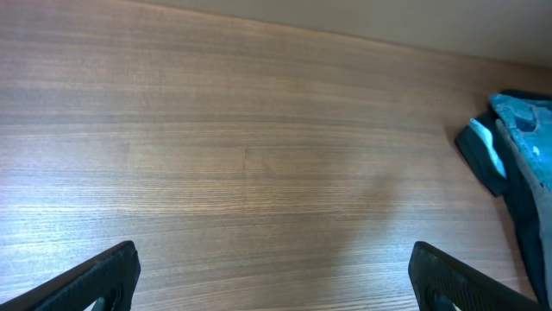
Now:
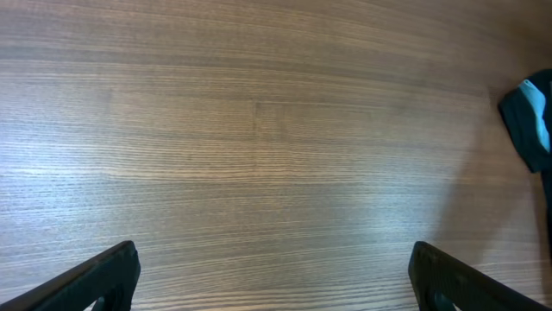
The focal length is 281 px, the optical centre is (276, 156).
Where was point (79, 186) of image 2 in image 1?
[100, 220]
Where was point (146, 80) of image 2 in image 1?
[156, 135]
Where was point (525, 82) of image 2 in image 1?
[472, 121]
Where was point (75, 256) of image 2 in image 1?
hidden
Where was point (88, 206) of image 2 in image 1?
[106, 237]
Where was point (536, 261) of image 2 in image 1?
[512, 278]
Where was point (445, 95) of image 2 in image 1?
[406, 135]
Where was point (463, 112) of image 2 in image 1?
[424, 148]
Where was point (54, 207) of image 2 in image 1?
[79, 239]
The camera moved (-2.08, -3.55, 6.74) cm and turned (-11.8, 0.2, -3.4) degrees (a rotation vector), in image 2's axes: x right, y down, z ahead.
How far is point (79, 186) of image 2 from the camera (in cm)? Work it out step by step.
Same point in image 1: (100, 220)
Lens distortion: small
Corrected for the turn = (100, 220) rotated by (11.8, -0.2, 3.4) degrees = (101, 151)
Parallax in y = 151 − 186 = -35 px
Pixels from centre = 151 − 156 = -5 px
Depth = (focal length × move down − pixels from centre × move ahead) ÷ parallax = (281 × (-3.55) − (-5) × 6.74) ÷ (-35) = (-997.55 − (-33.7)) ÷ (-35) = -963.85 ÷ (-35) = 27.5 cm
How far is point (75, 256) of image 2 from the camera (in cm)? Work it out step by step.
Same point in image 1: hidden, so can't triangulate
Depth by eye ≈ 26.8 cm
